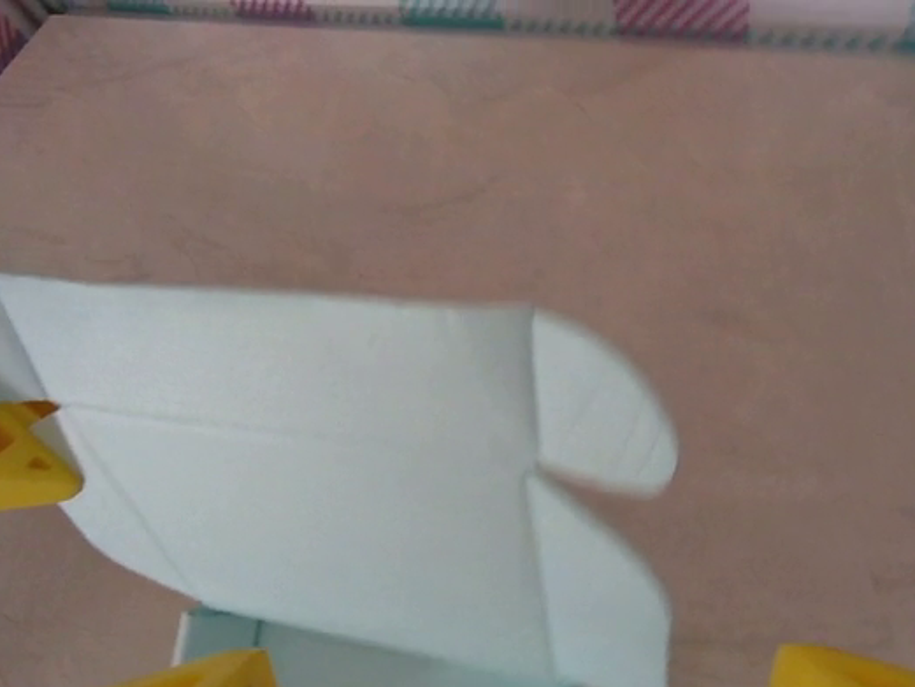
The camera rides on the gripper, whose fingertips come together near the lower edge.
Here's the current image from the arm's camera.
1. From the wrist camera view, how far is the lid at column 309, row 477 from the fingertips? Use centimeters. A rough figure will do. Return JSON.
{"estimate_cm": 10}
